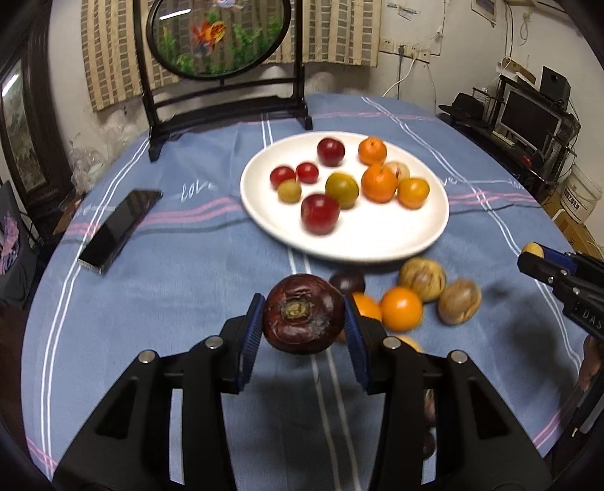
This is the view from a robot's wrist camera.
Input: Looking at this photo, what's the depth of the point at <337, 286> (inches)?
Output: 7.3 in
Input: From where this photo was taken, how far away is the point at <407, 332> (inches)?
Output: 6.7 in
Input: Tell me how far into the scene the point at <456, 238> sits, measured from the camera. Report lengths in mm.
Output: 238 mm
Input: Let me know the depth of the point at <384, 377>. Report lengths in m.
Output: 0.064 m
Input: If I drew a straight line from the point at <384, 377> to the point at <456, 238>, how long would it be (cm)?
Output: 24.2 cm
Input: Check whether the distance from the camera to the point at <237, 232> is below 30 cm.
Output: yes
